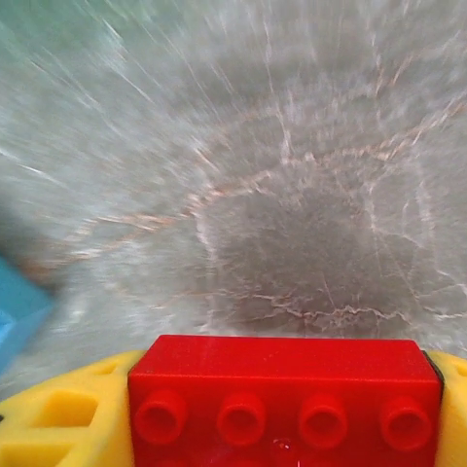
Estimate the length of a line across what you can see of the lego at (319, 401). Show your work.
Physical size: about 5.8 cm
Opposite edges: (129, 401), (440, 401)
Size in the image = 440 - 129 = 311 px
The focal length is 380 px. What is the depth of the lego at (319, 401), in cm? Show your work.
Depth = focal length * physical size / size in the image = 380 * 5.8 / 311 = 7.1 cm
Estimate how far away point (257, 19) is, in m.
0.114
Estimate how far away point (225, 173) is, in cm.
12.0
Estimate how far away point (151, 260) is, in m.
0.125
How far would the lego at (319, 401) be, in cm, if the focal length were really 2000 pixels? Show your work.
Depth = focal length * physical size / size in the image = 2000 * 5.8 / 311 = 37.3 cm
